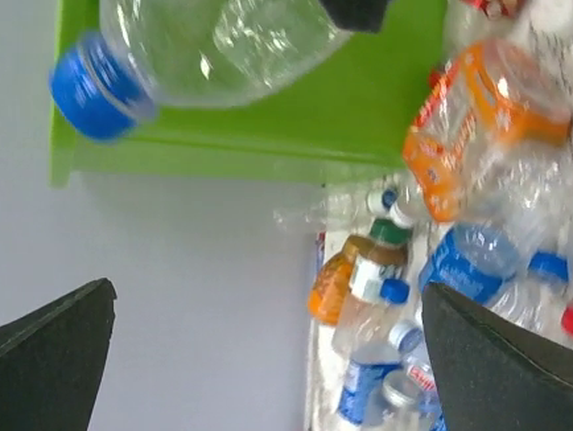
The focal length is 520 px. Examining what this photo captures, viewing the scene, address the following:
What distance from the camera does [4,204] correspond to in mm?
630

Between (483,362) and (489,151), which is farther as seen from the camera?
(489,151)

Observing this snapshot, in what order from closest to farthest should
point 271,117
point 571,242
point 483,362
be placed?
1. point 483,362
2. point 571,242
3. point 271,117

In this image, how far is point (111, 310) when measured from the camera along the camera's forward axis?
15.1 centimetres

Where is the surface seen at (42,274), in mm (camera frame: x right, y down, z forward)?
(-307, 74, 649)

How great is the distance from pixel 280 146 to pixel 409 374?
0.27 metres

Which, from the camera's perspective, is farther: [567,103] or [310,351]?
[310,351]

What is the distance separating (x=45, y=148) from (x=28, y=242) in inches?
4.67

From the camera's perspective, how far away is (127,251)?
692 millimetres

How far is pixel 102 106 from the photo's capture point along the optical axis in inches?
6.46

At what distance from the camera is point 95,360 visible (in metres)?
0.13

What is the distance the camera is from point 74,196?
66.4 centimetres

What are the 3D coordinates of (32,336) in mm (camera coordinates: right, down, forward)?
(-50, 24, 102)

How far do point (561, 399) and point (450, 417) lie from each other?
0.05 metres

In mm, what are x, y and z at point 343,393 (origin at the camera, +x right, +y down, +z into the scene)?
(65, 201, 579)

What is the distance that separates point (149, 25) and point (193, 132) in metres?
0.30

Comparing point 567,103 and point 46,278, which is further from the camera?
point 46,278

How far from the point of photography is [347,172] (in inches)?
23.82

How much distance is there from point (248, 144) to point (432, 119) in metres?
0.18

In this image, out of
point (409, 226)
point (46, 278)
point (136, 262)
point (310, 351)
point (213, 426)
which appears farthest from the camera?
point (310, 351)

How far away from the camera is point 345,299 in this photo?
617 millimetres

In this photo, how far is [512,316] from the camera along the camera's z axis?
0.42 metres

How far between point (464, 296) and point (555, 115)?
0.33 metres
